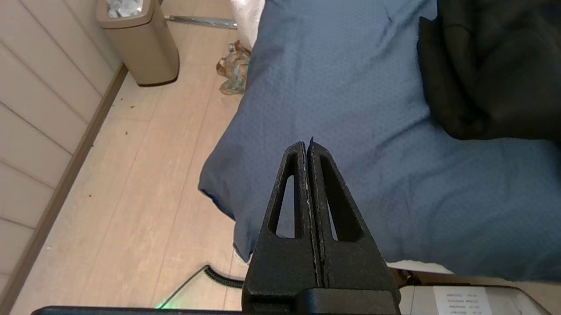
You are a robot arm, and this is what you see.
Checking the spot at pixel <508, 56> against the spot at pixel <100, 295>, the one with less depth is the spot at pixel <508, 56>.
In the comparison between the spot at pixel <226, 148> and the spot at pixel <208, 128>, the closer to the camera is the spot at pixel <226, 148>.
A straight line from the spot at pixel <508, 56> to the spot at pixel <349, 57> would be 0.163 metres long.
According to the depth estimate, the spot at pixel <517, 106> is 0.287 metres from the camera.
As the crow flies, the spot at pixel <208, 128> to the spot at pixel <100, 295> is 0.666 metres.
